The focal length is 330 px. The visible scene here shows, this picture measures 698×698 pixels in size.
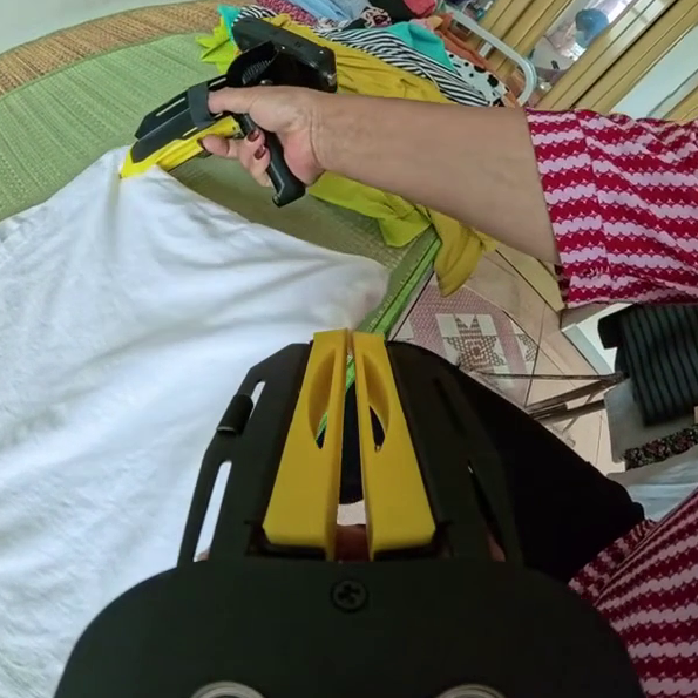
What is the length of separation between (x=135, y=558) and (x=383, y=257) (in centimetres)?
45.9

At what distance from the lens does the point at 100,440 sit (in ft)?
0.834

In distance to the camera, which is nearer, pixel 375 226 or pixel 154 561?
pixel 154 561

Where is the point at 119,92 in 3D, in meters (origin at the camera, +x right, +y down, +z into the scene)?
(-0.447, -0.496, 0.422)

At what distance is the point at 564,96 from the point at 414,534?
4.950ft

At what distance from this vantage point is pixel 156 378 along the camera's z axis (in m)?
0.303

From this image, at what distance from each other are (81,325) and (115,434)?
0.415ft

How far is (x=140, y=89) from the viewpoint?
44.5 cm

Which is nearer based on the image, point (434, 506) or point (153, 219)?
point (434, 506)

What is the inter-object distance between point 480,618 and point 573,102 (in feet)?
4.956

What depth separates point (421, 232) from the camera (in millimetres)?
464

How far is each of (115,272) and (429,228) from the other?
0.435 m

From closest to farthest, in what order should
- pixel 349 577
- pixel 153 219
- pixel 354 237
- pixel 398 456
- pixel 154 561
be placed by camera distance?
pixel 349 577, pixel 398 456, pixel 154 561, pixel 153 219, pixel 354 237

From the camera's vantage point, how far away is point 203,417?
12.06 inches

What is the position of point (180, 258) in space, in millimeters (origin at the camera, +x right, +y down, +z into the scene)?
(-208, -111, 364)

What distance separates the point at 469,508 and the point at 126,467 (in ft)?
1.025

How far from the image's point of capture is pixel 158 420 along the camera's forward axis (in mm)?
288

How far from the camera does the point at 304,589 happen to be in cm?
4.7

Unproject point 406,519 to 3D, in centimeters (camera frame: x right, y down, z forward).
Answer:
(1.2, 3.6, 6.4)

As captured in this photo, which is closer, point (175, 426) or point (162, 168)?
point (175, 426)

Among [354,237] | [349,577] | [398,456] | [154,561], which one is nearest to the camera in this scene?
[349,577]

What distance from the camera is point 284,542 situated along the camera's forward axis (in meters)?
0.061

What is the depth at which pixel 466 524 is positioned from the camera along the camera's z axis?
0.061 meters
